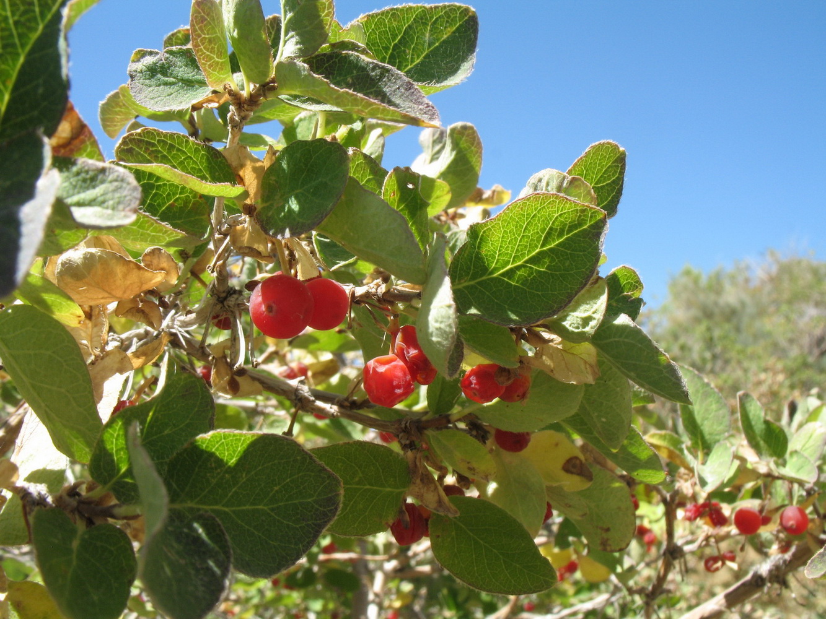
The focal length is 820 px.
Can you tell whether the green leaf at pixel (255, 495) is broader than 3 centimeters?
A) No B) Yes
A)
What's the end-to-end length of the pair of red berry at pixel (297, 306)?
1.3 centimeters.
